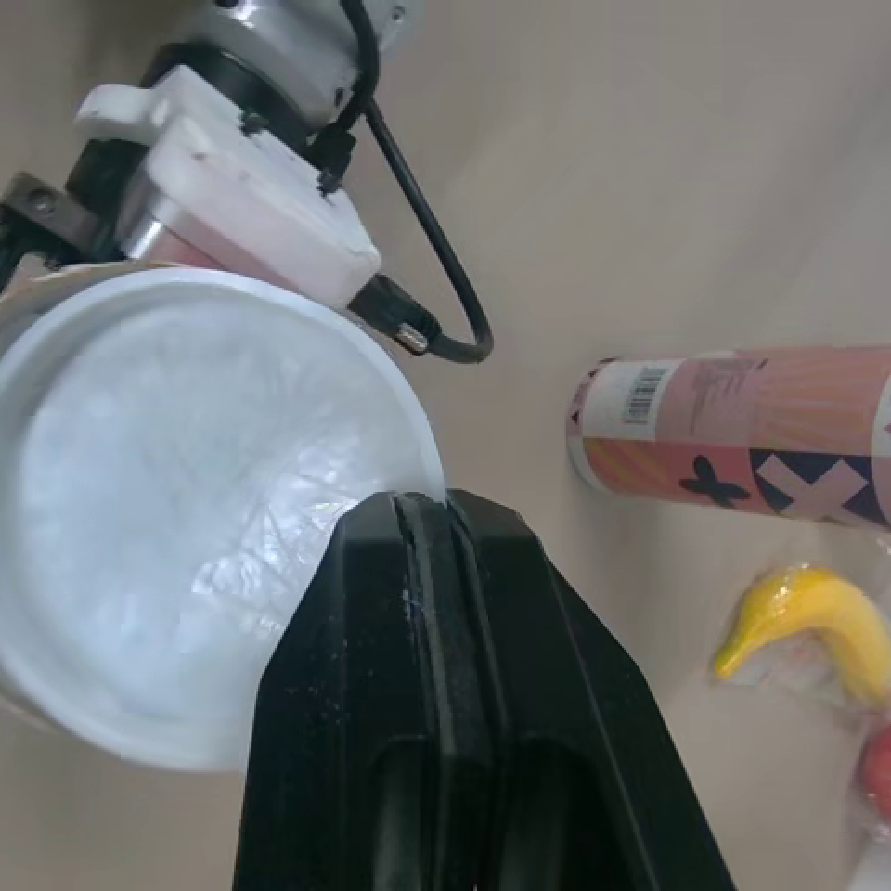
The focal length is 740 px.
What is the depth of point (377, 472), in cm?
10.9
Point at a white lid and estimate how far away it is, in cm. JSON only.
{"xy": [169, 444], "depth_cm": 10.3}
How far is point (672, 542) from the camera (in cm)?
38.6
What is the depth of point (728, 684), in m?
0.420
